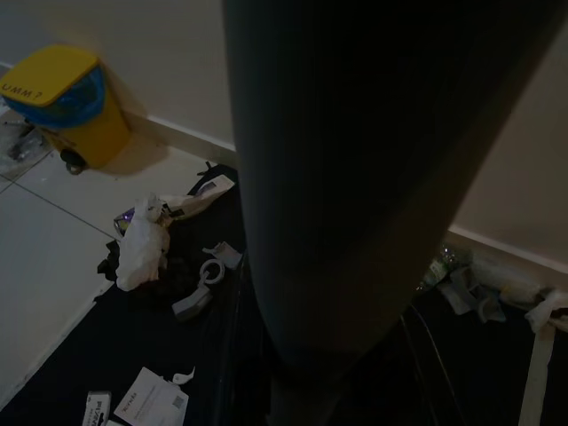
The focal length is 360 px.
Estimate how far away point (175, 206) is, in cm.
68.5
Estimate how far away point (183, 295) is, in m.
0.62
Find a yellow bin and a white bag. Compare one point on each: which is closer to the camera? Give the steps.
Yellow bin: at (56, 88), depth ~ 70.4 cm
White bag: at (145, 244), depth ~ 59.6 cm
Compare the depths: 59.6 < 70.4
Answer: white bag
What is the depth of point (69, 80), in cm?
71.0
